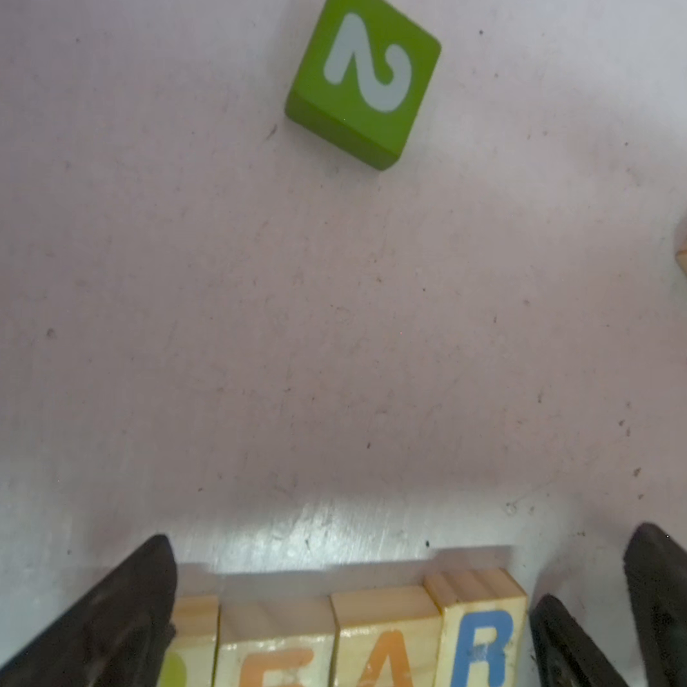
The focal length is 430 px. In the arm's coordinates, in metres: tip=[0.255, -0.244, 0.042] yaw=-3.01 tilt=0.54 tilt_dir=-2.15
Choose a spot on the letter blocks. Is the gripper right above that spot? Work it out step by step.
Letter blocks: pixel (298, 619)
Going straight down, the gripper lands at: (343, 497)
Gap right in the image: about -0.014 m
Gap up in the image: about -0.025 m
Image right, in the arm's axes = (cos(yaw), sin(yaw)) = (cos(-3.01), sin(-3.01)) = (-0.991, -0.131)
Image up, in the arm's axes = (-sin(yaw), cos(yaw)) = (0.131, -0.991)
Move = gap right * image right + gap up * image up = -0.014 * (-0.991, -0.131) + (-0.025) * (0.131, -0.991) = (0.011, 0.027) m
New position = tip + move = (0.255, -0.244) + (0.011, 0.027) = (0.266, -0.217) m
Distance to move = sqrt(0.011^2 + 0.027^2) = 0.029 m
Lined up (within 0.02 m)? 0.029 >= 0.02, so no
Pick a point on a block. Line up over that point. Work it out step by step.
Block: pixel (381, 619)
Going straight down, the gripper lands at: (343, 497)
Gap right in the image: about 0.007 m
Gap up in the image: about -0.028 m
Image right, in the arm's axes = (cos(yaw), sin(yaw)) = (cos(-3.01), sin(-3.01)) = (-0.991, -0.131)
Image up, in the arm's axes = (-sin(yaw), cos(yaw)) = (0.131, -0.991)
Move = gap right * image right + gap up * image up = 0.007 * (-0.991, -0.131) + (-0.028) * (0.131, -0.991) = (-0.011, 0.027) m
New position = tip + move = (0.255, -0.244) + (-0.011, 0.027) = (0.244, -0.217) m
Distance to move = sqrt((-0.011)^2 + 0.027^2) = 0.029 m
Lined up before the move (within 0.02 m)? 0.029 >= 0.02, so no
